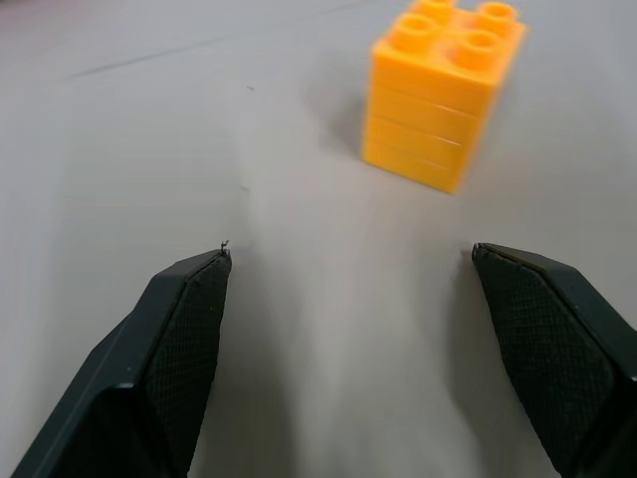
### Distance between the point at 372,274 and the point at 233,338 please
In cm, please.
The vector from the point at 372,274 to the point at 233,338 has a length of 3.7 centimetres.

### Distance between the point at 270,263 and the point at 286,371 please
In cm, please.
The vector from the point at 270,263 to the point at 286,371 has a length of 2.8 centimetres.

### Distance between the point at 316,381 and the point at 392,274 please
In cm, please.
The vector from the point at 316,381 to the point at 392,274 has a length of 3.2 centimetres.

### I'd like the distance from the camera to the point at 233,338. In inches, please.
The distance between the lens and the point at 233,338 is 3.6 inches.

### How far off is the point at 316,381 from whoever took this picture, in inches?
From the lens, the point at 316,381 is about 3.4 inches away.

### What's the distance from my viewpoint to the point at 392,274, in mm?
The point at 392,274 lies at roughly 99 millimetres from the camera.

